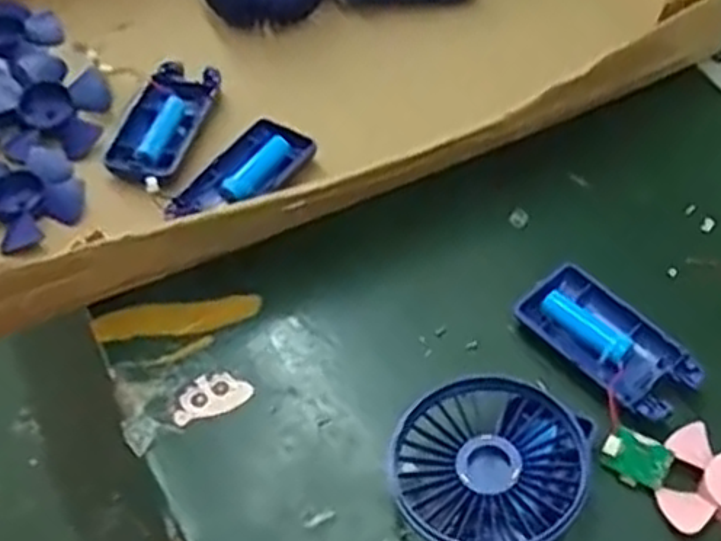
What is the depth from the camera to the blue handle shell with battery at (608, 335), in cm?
46.3
